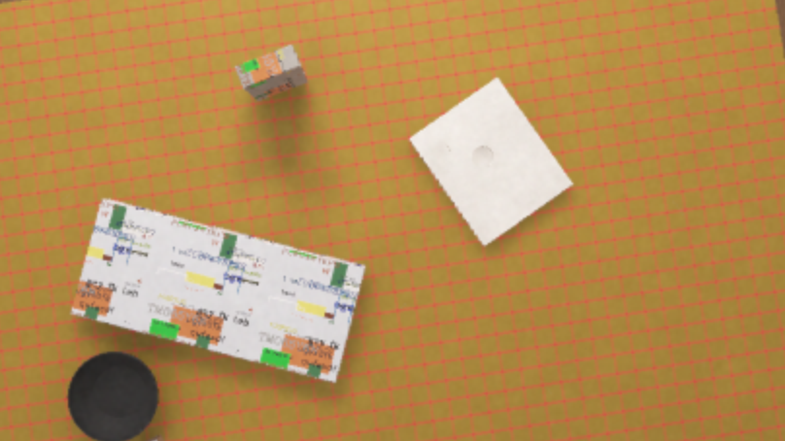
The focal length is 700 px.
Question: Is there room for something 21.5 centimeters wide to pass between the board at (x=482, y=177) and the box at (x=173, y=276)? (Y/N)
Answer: N

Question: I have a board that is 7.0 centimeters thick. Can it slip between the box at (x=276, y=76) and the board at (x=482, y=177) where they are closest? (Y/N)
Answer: Y

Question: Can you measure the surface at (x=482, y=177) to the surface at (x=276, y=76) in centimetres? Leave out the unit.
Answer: 22.1

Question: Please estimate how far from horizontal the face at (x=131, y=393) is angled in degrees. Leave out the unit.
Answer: 0

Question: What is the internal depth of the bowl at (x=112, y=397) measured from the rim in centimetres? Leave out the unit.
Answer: 1.8

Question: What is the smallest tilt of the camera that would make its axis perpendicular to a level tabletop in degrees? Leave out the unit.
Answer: 4

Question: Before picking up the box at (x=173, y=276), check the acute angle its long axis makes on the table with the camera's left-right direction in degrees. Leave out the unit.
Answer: 15

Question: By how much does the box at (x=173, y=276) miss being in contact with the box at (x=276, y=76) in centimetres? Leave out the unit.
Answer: 12.9

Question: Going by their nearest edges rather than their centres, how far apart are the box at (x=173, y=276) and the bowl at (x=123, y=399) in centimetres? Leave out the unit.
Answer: 2.2

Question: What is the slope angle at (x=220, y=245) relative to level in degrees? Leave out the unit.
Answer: 0

